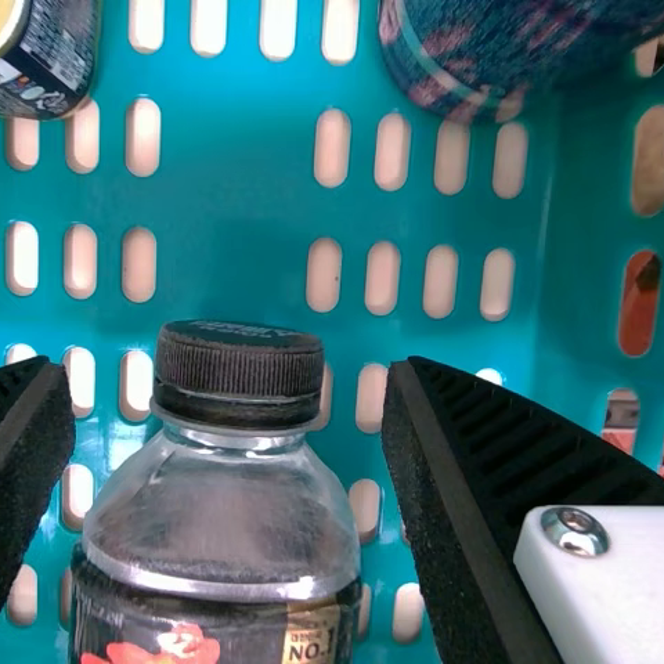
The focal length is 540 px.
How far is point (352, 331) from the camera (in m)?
0.17
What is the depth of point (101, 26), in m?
0.15
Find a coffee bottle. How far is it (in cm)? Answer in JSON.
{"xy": [219, 526], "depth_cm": 10.9}
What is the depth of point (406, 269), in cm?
16.5
